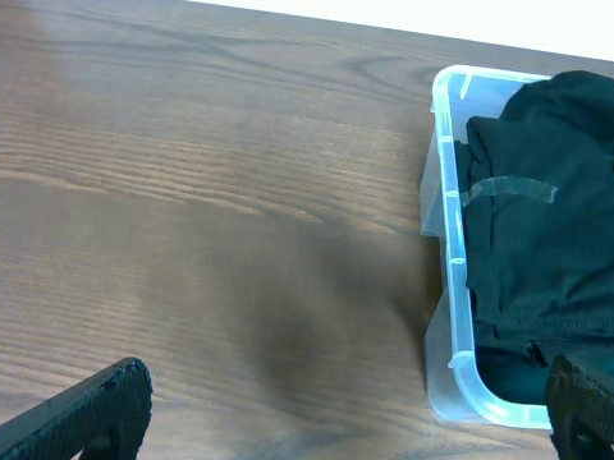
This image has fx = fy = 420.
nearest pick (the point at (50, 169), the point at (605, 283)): the point at (605, 283)
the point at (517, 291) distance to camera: 230 mm
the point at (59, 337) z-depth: 352 mm
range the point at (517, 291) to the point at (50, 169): 451 mm
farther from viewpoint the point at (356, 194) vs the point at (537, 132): the point at (356, 194)
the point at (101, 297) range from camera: 371 mm
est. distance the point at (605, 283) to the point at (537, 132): 129 mm
